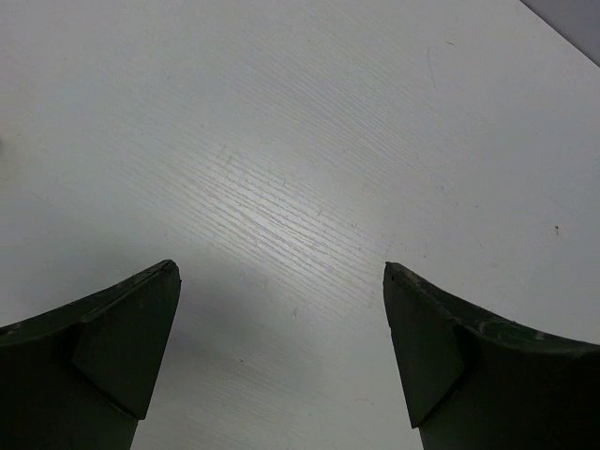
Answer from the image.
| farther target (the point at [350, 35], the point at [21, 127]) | the point at [350, 35] |
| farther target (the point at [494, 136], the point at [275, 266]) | the point at [494, 136] |
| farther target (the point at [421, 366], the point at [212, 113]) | the point at [212, 113] |
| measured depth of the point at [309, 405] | 27.8 cm |
